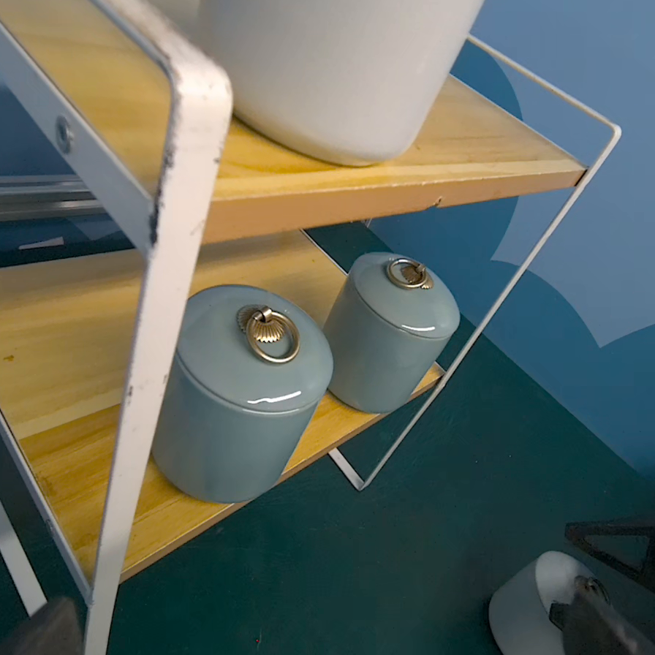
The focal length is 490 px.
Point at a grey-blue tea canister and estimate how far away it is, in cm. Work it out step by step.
Pixel: (395, 315)
Endpoints: (337, 397), (425, 266)
Span in pixels = sqrt((425 - 337)^2 + (397 - 266)^2) = 158 px
True span: about 9.5 cm
Distance from the camera = focal length * true span / span in pixels = 490 * 9.5 / 158 = 29.5 cm
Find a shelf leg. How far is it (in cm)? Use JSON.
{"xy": [361, 482], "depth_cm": 48.0}
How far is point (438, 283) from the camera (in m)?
0.301
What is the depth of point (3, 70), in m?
0.124
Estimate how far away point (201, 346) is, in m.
0.200
